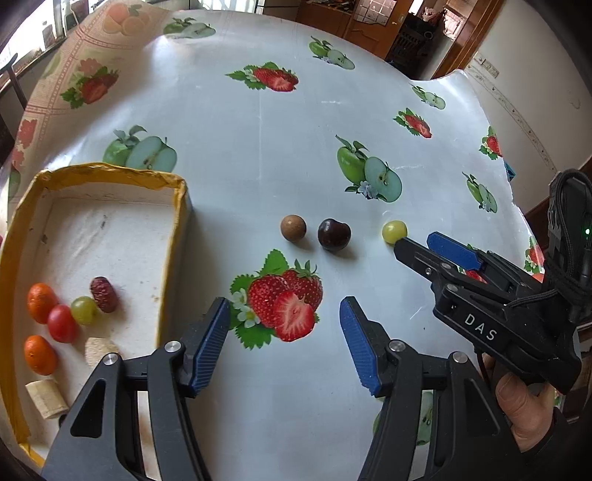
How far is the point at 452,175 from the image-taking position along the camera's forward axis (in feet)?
0.926

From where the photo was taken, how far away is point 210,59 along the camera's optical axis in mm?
221

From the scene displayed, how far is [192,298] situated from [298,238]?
98 mm

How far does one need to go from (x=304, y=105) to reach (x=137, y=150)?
0.197 metres

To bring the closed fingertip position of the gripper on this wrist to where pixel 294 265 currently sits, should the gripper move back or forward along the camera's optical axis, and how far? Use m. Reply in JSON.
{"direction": "forward", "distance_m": 0.060}

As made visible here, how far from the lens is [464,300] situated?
3.35 inches

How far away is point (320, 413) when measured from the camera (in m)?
0.141

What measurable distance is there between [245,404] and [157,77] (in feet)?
1.191

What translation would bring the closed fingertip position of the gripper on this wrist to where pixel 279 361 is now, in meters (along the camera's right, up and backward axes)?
(-0.003, -0.056, -0.026)

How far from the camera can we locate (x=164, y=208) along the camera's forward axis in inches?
7.11

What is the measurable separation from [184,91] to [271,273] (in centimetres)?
22.8

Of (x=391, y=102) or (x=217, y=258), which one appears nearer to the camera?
(x=217, y=258)

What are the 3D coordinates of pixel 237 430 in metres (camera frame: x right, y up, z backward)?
(-0.035, -0.142, -0.126)

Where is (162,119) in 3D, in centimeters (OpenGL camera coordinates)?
(-13.1, 13.3, -19.4)

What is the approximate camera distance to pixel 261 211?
19.9 cm

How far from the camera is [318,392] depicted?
149 mm

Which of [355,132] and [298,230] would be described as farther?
[355,132]

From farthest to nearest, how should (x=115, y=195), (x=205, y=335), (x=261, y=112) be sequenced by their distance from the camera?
(x=261, y=112) → (x=115, y=195) → (x=205, y=335)

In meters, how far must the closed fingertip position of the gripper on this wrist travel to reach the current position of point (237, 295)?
0.055

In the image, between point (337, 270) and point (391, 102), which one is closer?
point (337, 270)

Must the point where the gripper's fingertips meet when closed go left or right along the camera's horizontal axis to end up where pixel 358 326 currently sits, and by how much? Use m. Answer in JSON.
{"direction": "right", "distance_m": 0.032}

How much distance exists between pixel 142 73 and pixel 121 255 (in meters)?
0.247

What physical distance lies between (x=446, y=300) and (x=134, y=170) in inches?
9.21

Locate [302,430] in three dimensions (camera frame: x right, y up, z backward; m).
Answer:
(0.014, -0.147, -0.133)

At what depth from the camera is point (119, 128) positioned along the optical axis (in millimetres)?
182

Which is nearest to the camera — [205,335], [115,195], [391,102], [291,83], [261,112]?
[205,335]

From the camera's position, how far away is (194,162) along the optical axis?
0.639 ft
